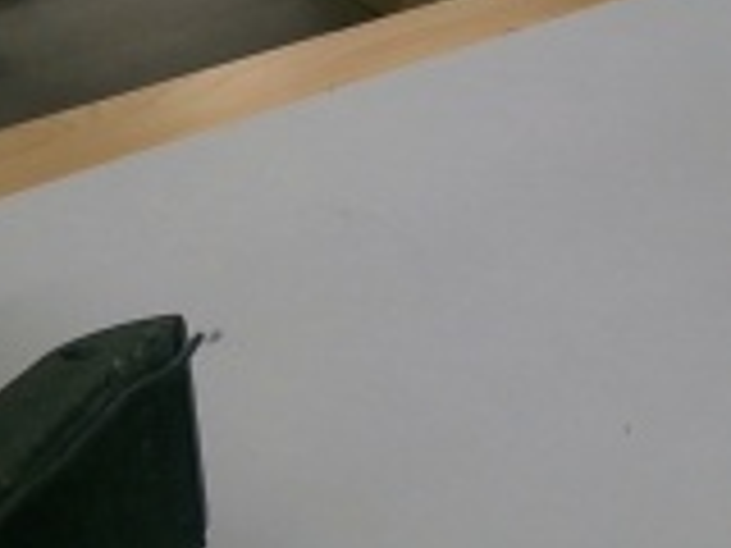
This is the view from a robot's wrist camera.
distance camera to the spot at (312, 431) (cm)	32.7
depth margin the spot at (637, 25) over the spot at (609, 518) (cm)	26.1
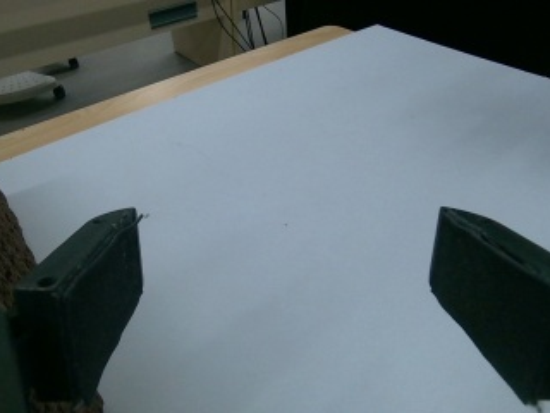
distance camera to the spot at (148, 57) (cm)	197.1
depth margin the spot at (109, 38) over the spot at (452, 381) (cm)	109.7
